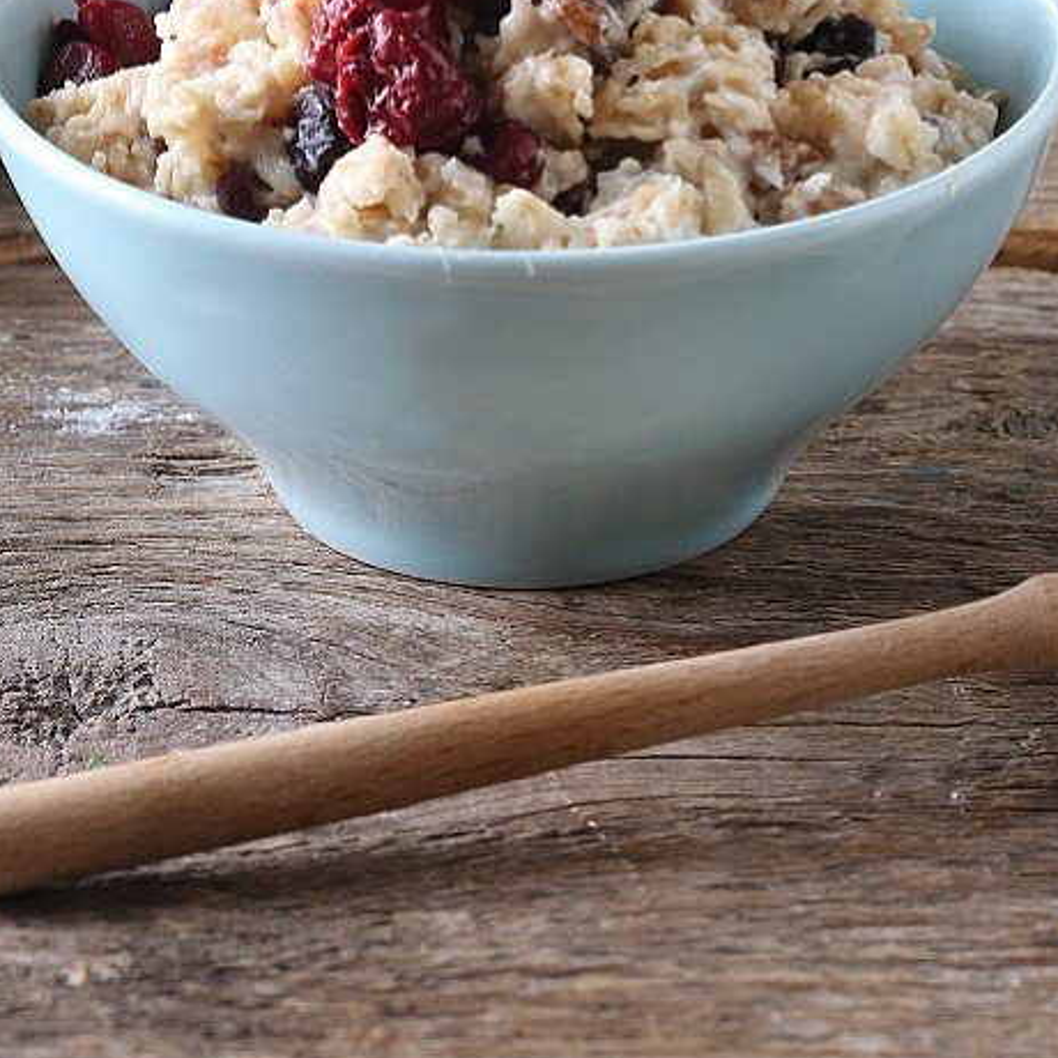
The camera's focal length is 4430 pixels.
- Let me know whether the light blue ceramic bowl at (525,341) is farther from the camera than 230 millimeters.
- yes
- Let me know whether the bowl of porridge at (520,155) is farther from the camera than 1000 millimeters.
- no
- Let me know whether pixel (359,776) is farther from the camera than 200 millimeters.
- yes
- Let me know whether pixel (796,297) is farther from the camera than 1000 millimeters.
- no
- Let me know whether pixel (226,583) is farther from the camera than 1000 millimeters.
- no
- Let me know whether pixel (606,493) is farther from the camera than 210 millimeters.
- yes
